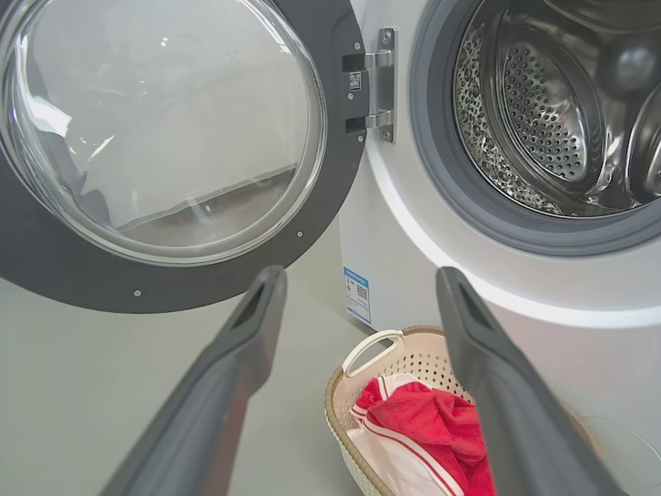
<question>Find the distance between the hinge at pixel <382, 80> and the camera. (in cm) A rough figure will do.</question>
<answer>49 centimeters</answer>
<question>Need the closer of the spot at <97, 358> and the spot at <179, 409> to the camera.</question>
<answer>the spot at <179, 409></answer>
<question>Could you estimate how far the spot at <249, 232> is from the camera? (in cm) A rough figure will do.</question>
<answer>46 centimeters</answer>
